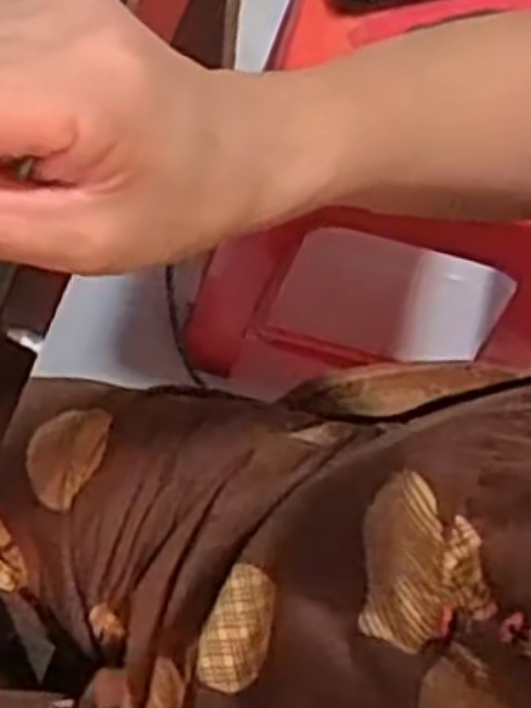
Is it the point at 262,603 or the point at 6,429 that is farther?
the point at 6,429

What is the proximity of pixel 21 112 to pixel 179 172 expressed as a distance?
46 millimetres

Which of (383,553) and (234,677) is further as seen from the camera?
(234,677)

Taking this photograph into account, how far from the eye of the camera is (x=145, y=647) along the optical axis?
0.54 meters

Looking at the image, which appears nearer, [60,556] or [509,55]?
[509,55]

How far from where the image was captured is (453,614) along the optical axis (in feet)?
1.11

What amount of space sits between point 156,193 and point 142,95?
0.03 metres

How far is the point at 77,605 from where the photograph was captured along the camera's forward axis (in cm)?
60.0

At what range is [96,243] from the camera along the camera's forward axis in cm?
25.5

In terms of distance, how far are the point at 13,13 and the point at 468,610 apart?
0.734 feet

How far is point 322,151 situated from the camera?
0.31 metres

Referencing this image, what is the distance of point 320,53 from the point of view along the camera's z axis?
2.692 feet

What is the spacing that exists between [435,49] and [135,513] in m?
0.32

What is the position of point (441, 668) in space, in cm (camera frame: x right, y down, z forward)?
(5.2, 9.5, 32.8)

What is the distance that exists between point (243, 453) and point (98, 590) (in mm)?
118

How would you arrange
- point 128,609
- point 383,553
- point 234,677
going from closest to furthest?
point 383,553
point 234,677
point 128,609

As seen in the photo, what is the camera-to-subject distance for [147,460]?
58.5 centimetres

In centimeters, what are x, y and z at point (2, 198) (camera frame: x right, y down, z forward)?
(-6.4, -3.8, 24.4)

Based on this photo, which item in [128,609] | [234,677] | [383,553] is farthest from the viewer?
[128,609]

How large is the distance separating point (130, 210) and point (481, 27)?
195mm

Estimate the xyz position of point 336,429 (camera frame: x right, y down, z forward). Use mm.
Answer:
(36, 40, 566)

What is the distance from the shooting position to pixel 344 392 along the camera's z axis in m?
0.71

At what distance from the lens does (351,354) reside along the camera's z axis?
3.492 feet
